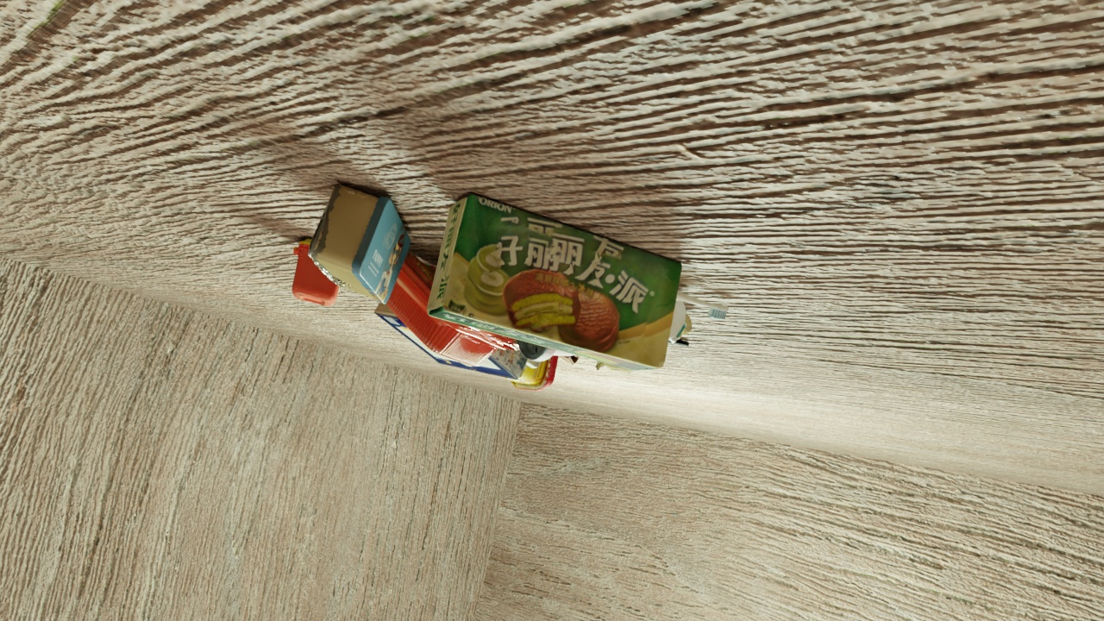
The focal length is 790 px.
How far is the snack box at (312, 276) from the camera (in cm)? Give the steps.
Opposite edges: (294, 248), (329, 306)
Real span ≈ 9.6 cm
Span in pixels = √((329 - 294)² + (306 - 248)²) = 68 px
Distance = focal length · real span / span in pixels = 790 · 9.6 / 68 = 111.5 cm
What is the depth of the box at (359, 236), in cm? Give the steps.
Opposite edges: (387, 197), (349, 289)
Real span ≈ 10.7 cm
Span in pixels = √((387 - 349)² + (289 - 197)²) = 100 px
Distance = focal length · real span / span in pixels = 790 · 10.7 / 100 = 84.5 cm
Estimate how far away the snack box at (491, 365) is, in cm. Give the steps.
Opposite edges: (374, 311), (526, 363)
Real span ≈ 25.3 cm
Span in pixels = √((526 - 374)² + (363 - 311)²) = 161 px
Distance = focal length · real span / span in pixels = 790 · 25.3 / 161 = 124.1 cm
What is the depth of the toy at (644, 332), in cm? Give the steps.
Opposite edges: (596, 369), (689, 325)
Real span ≈ 13.8 cm
Span in pixels = √((689 - 596)² + (369 - 325)²) = 103 px
Distance = focal length · real span / span in pixels = 790 · 13.8 / 103 = 105.8 cm
